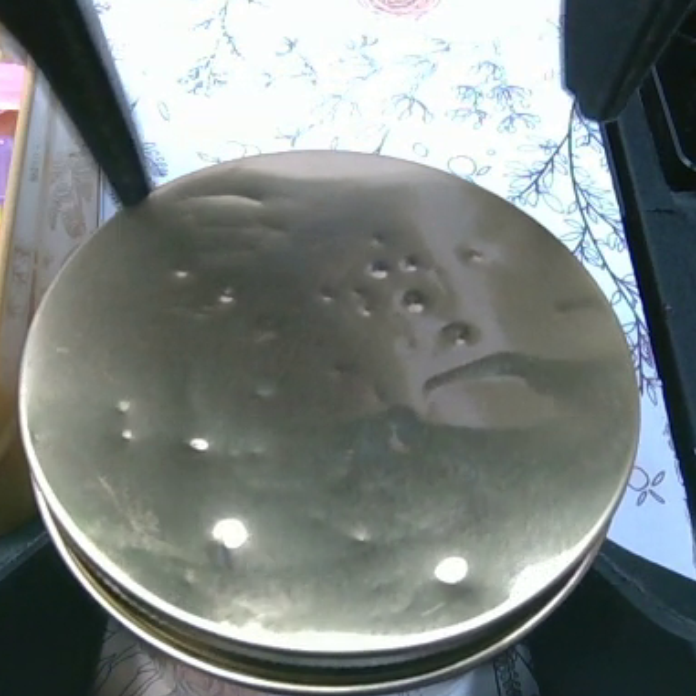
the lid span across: 3 inches
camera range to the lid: 4 inches
